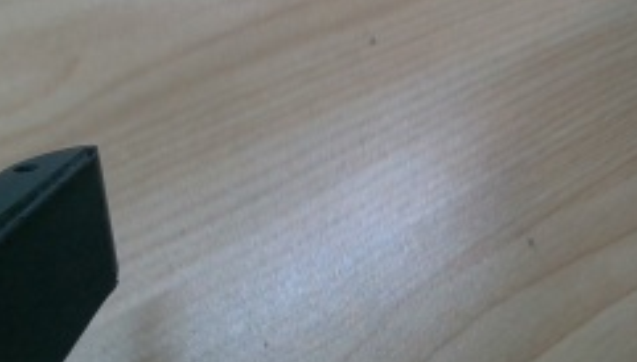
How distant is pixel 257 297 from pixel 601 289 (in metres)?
0.082

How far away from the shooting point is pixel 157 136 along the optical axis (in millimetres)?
144

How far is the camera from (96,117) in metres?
0.145

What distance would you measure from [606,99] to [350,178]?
0.081 meters

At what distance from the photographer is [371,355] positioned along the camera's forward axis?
0.404 ft

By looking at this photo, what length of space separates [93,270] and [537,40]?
0.456 feet

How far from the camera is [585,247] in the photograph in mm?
138

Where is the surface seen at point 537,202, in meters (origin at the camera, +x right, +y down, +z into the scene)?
(0.056, 0.005, 0.143)

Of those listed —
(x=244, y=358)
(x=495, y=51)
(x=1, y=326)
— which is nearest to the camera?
(x=1, y=326)

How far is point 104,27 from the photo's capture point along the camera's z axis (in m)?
0.157

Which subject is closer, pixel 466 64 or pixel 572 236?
pixel 572 236

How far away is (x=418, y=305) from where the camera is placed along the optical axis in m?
0.129

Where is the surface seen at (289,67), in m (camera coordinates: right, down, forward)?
(-0.007, -0.031, 0.156)

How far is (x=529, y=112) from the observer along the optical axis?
156 mm

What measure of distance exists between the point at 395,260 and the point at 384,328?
0.054ft

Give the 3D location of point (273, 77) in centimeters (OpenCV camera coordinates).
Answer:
(-1.2, -2.7, 15.4)

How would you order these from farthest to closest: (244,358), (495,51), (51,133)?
(495,51)
(51,133)
(244,358)

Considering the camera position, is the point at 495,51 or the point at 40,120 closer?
the point at 40,120

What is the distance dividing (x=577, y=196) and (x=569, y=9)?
0.067 metres

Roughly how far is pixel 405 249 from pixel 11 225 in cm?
8.6

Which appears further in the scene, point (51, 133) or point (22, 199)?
point (51, 133)

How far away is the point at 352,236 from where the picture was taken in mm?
135

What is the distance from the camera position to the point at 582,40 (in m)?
0.170
